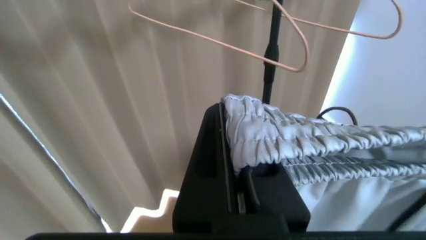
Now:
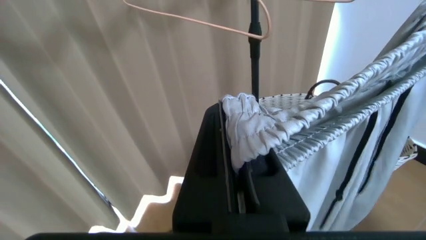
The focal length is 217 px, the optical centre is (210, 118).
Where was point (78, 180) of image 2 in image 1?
[65, 189]
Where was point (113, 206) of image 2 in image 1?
[102, 219]
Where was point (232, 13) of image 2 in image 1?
[247, 27]
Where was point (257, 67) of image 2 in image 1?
[271, 89]
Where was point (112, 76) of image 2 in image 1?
[113, 82]
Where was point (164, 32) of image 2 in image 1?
[173, 41]
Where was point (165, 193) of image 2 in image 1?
[157, 207]
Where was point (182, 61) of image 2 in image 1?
[189, 72]
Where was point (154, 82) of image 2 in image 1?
[157, 92]
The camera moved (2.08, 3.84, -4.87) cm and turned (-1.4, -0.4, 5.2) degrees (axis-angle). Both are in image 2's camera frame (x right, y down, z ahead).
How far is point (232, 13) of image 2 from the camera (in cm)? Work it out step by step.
Same point in image 1: (247, 27)
Lens distortion: small
Without the rotation = (247, 27) rotated by (1.4, 0.4, -5.2) degrees = (240, 18)
Disparity in x = 240 - 232 = 8 px, too small to triangulate
Depth ≈ 77.1 cm
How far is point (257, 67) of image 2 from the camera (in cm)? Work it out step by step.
Same point in image 1: (271, 89)
Lens distortion: small
Without the rotation = (271, 89) rotated by (1.4, 0.4, -5.2) degrees = (270, 78)
Disparity in x = 270 - 257 = 13 px
Pixels from centre = 270 - 210 = 60 px
Depth = (focal length · move right - pixels from centre · move ahead) / disparity = (217 · 2.08 - 60 · (-4.87)) / 13 = (451.36 - (-292.2)) / 13 = 743.56 / 13 = 57.2 cm
